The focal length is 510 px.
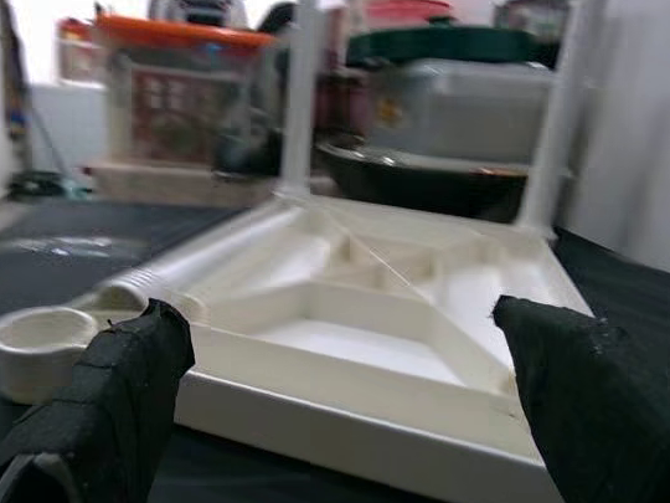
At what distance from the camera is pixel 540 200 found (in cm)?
65.6

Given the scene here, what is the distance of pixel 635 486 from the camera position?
6.6cm

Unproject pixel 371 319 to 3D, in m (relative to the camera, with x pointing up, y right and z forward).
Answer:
(-0.053, 0.029, 0.396)

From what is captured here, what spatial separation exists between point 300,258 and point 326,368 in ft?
0.826

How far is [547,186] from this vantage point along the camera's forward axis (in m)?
0.651

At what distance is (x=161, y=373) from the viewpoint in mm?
89

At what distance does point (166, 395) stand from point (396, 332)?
1.021 ft

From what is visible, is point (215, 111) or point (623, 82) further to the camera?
point (215, 111)

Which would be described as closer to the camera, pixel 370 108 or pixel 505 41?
pixel 505 41

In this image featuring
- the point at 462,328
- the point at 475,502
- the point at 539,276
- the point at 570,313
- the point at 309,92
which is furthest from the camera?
the point at 309,92

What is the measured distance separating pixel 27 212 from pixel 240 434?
50.2cm

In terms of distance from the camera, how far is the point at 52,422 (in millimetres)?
62

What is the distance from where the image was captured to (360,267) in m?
0.458

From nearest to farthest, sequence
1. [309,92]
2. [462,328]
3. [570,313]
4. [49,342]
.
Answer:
[570,313] < [49,342] < [462,328] < [309,92]

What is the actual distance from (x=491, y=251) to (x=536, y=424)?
0.543 m

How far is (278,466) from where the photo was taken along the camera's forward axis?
0.245 m

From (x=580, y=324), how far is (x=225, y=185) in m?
1.009

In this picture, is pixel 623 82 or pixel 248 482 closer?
pixel 248 482

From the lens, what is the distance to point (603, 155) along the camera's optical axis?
0.779 m

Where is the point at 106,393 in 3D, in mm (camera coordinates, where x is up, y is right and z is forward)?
(-20, -32, 68)

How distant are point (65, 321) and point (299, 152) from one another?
466mm

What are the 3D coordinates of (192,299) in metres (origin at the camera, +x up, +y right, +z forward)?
(-0.033, -0.098, 0.346)

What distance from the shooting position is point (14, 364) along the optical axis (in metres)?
0.257
